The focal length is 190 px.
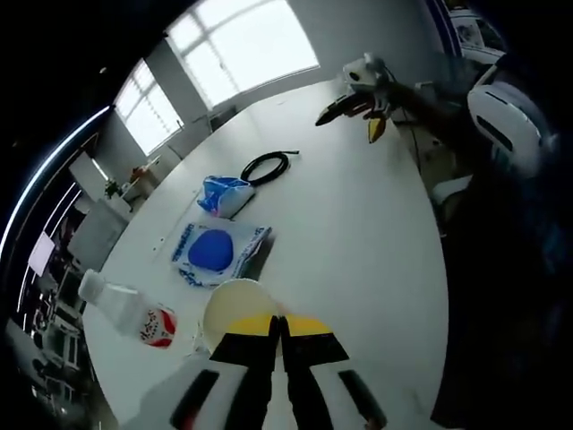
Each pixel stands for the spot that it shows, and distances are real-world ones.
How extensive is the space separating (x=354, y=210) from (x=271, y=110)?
3.367ft

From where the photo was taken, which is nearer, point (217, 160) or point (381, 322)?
point (381, 322)

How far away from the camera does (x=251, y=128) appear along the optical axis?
0.85 meters

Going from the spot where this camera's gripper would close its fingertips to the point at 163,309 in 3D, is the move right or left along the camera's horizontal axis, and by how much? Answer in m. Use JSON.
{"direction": "left", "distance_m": 0.123}

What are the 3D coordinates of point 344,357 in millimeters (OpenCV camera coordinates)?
(26, 55, 63)

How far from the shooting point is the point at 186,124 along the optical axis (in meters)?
2.72

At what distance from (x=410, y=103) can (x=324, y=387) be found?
1.489 ft

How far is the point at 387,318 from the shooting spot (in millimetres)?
157

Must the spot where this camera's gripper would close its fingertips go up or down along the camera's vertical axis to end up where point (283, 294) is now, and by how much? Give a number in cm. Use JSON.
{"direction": "down", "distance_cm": 3.3}

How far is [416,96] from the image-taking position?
25.0 cm

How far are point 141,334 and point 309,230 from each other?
0.26 meters

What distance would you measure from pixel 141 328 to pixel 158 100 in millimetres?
4017

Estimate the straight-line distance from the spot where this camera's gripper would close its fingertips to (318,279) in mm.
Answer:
108

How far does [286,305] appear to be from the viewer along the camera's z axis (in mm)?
213

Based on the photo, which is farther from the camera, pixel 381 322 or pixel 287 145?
pixel 287 145

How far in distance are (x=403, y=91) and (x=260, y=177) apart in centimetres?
37.8

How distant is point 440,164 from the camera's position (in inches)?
45.52

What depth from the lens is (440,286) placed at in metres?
0.15

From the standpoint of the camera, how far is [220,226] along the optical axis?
339mm

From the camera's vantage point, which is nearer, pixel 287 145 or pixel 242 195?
pixel 242 195

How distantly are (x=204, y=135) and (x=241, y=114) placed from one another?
1.924 feet

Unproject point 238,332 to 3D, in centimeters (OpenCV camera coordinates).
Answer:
(-2.2, 5.1, 8.0)

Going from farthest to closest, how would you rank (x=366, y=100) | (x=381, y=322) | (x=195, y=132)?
(x=195, y=132) > (x=366, y=100) > (x=381, y=322)

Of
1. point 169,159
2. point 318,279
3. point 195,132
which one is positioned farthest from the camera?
point 169,159

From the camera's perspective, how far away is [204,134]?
1746 mm

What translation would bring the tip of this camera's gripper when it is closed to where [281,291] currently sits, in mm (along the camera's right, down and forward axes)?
(0, 30, 105)

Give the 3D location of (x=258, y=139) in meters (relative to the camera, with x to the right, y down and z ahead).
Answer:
(-0.097, -0.336, 0.667)
